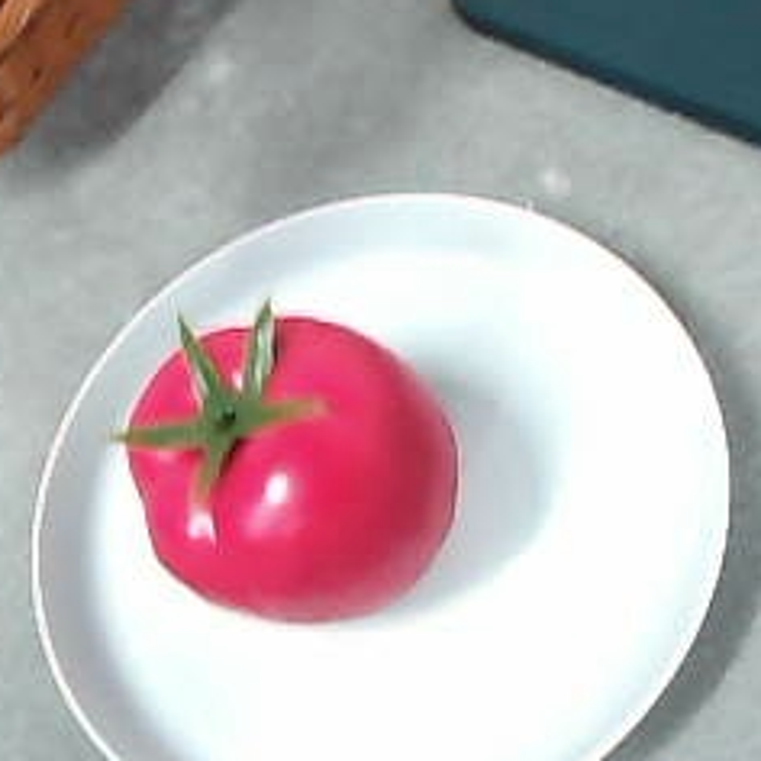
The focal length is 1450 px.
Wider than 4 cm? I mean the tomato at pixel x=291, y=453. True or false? True
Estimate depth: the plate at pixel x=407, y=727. 36.5 cm
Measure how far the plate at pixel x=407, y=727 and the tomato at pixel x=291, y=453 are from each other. 8.0 cm
